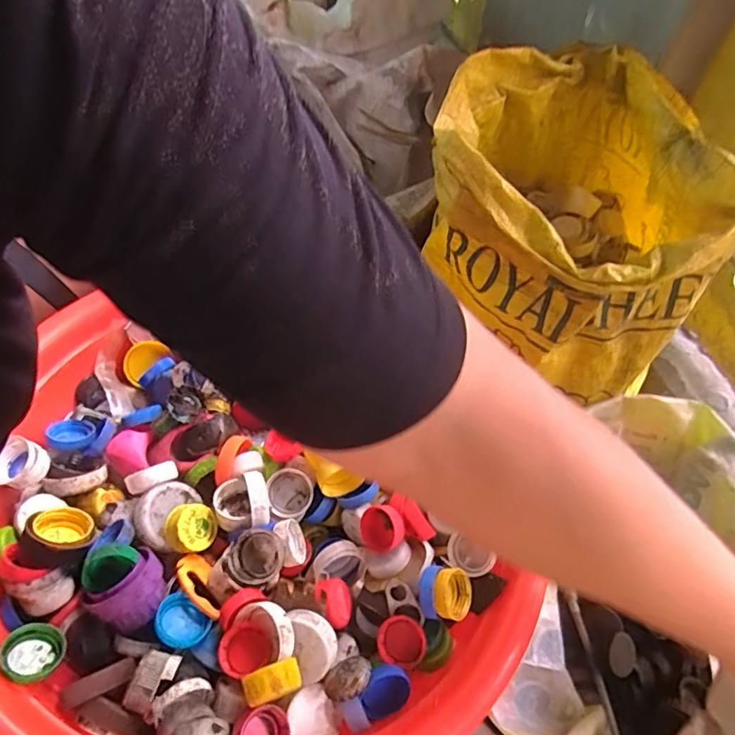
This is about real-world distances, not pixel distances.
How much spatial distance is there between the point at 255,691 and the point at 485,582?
15.2 cm

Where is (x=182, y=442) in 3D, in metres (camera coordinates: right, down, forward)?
(-0.134, 0.054, 0.384)

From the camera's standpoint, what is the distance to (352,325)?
0.17m

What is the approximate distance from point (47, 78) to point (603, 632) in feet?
1.87

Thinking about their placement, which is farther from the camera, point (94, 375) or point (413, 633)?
point (94, 375)

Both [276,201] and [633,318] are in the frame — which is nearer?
[276,201]

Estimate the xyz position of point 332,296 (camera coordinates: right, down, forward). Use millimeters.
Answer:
(-11, -21, 165)

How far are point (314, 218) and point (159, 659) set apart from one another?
25.6 centimetres

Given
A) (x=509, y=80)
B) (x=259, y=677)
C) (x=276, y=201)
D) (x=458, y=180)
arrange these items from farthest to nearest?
(x=509, y=80)
(x=458, y=180)
(x=259, y=677)
(x=276, y=201)

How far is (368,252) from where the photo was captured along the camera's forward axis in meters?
0.17

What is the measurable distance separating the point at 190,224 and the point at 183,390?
0.863 feet

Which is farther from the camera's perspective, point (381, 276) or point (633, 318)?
point (633, 318)

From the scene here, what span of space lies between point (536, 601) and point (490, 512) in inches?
5.47

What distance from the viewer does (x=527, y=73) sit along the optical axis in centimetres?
52.9

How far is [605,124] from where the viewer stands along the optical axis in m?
0.58

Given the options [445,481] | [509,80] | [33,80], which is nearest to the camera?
[33,80]

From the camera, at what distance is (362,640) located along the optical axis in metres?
0.32

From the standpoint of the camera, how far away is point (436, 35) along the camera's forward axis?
31.28 inches

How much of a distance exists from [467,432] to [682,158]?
370 millimetres

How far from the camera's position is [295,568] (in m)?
0.34

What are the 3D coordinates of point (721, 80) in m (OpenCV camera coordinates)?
(0.378, -0.305, 0.586)

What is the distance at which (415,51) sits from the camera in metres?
0.72

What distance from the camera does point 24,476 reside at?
0.34m
